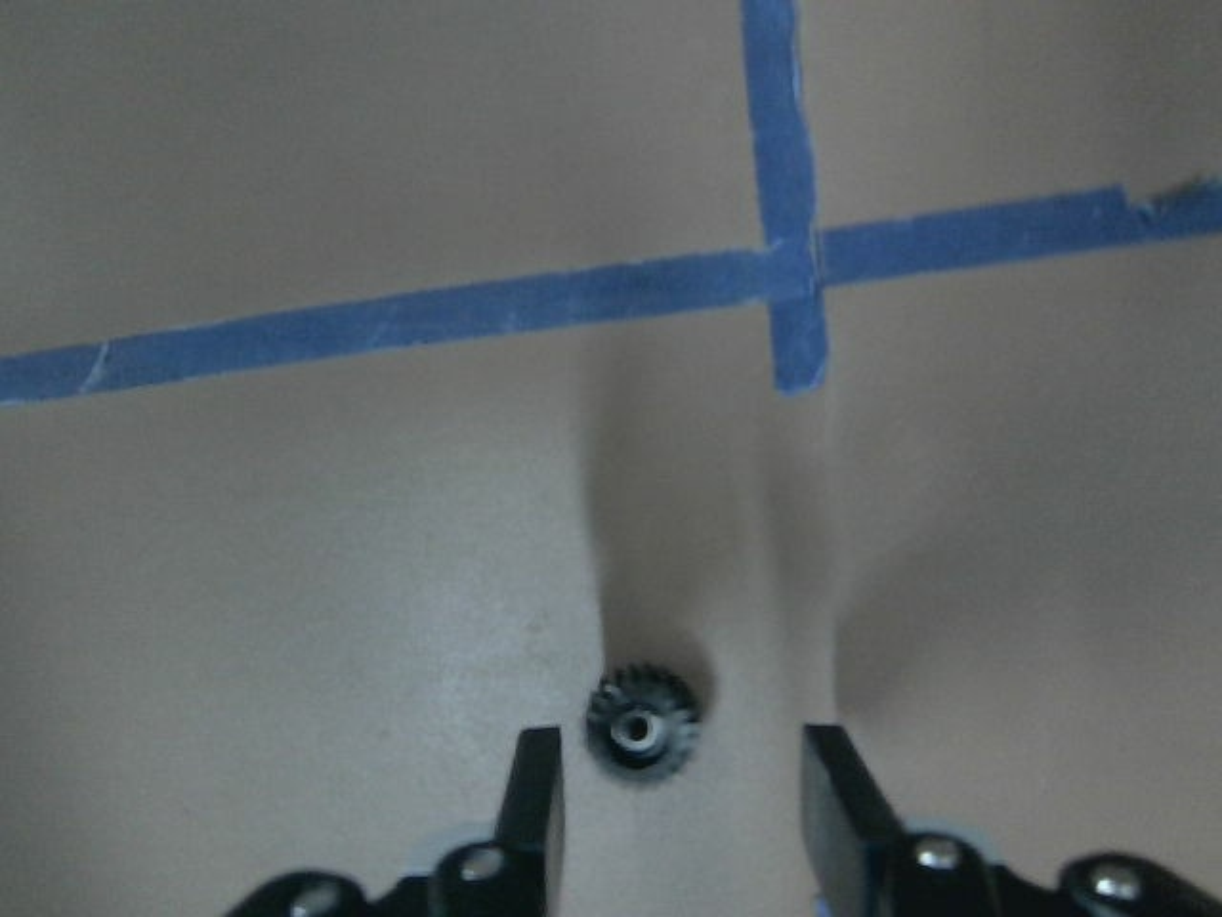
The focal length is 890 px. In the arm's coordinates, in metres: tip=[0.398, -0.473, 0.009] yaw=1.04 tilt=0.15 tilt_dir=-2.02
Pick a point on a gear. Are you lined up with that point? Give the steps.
Gear: at (642, 715)
Spot straight below the gripper: (686, 739)
Gap right in the picture ≈ -0.008 m
Gap up in the picture ≈ 0.004 m
Picture right, in the arm's axes = (cos(yaw), sin(yaw)) = (cos(1.04), sin(1.04)) = (0.506, 0.862)
Picture up, in the arm's axes = (-sin(yaw), cos(yaw)) = (-0.862, 0.506)
Move = gap right · picture right + gap up · picture up = -0.008 · (0.506, 0.862) + 0.004 · (-0.862, 0.506) = (-0.007, -0.005) m
Target = tip + move = (0.398, -0.473) + (-0.007, -0.005) = (0.391, -0.478) m
Length of the move = √((-0.007)² + (-0.005)²) = 0.009 m
Lined up (within 0.02 m)? 0.009 < 0.02, so yes
